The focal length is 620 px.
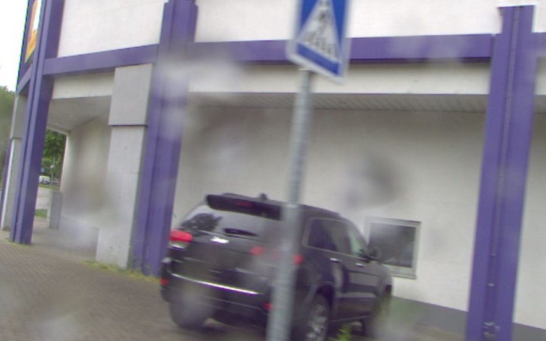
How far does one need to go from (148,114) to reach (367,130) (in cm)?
474

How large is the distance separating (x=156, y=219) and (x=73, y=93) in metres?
4.87

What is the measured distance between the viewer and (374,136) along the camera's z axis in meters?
13.5

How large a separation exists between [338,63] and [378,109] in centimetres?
874

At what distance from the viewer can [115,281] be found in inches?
446

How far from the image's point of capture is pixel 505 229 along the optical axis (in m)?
10.0

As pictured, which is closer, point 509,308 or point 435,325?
point 509,308

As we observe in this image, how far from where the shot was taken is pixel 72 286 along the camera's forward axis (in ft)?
32.6

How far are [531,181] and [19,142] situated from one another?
583 inches

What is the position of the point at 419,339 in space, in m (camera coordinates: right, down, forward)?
(2.54, 2.81, 10.64)

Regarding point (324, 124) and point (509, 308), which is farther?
point (324, 124)

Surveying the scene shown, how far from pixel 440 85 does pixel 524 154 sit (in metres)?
1.98

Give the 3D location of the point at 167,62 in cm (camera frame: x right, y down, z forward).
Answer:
(-224, -222, 1349)

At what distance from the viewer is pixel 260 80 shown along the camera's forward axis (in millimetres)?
12800

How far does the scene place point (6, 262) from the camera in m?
11.8

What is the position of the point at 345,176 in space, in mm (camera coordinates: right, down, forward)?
(1587, 146, 13686)

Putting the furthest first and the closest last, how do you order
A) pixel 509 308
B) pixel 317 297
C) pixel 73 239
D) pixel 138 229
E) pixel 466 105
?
1. pixel 73 239
2. pixel 138 229
3. pixel 466 105
4. pixel 509 308
5. pixel 317 297

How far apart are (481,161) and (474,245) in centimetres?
161

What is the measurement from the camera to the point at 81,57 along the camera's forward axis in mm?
15245

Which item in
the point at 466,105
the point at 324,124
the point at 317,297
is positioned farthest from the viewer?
the point at 324,124

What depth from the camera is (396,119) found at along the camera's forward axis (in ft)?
43.8

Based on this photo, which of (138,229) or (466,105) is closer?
(466,105)

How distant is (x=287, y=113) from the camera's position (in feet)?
47.6
